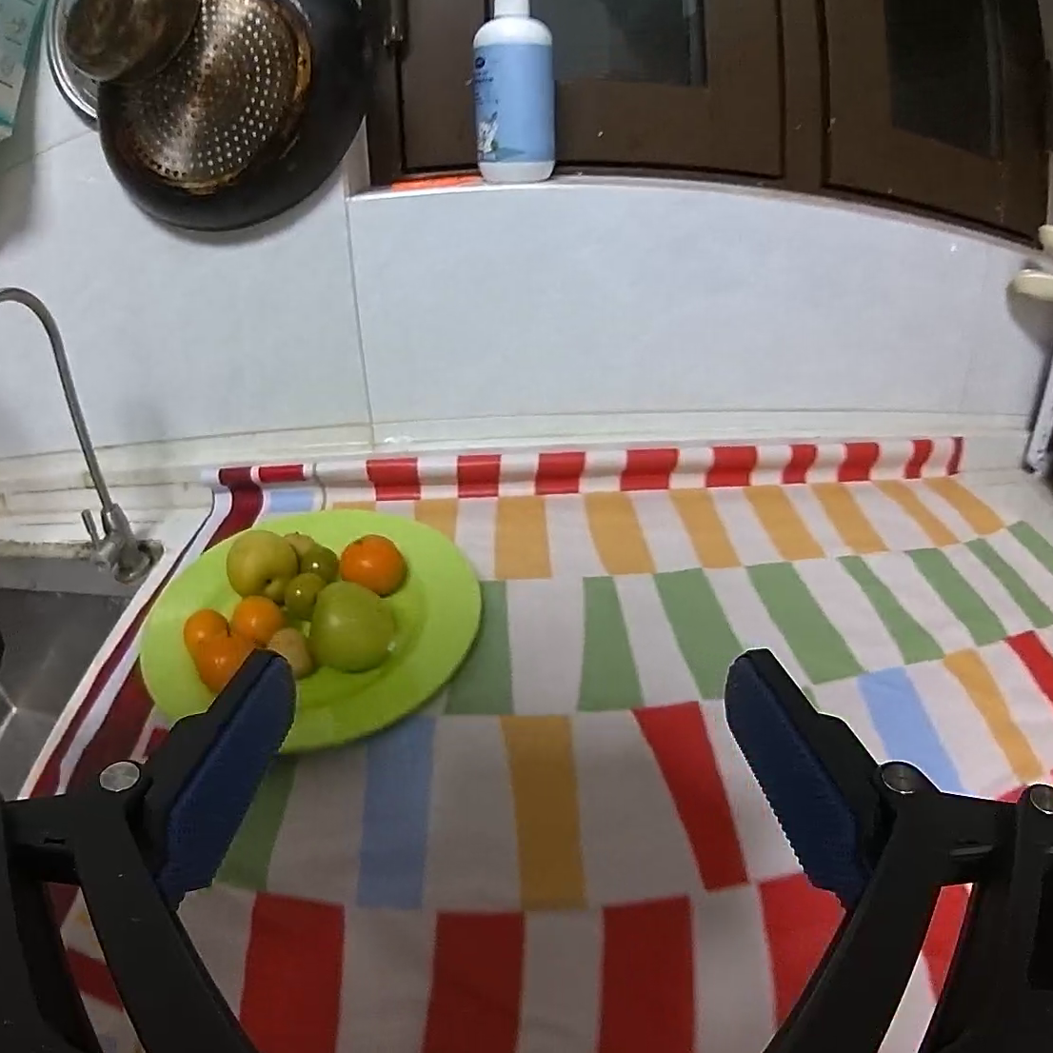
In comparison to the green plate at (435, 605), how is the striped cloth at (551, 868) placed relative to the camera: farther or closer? closer
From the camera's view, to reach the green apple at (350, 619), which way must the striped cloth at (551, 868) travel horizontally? left
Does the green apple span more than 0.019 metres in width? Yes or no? Yes.
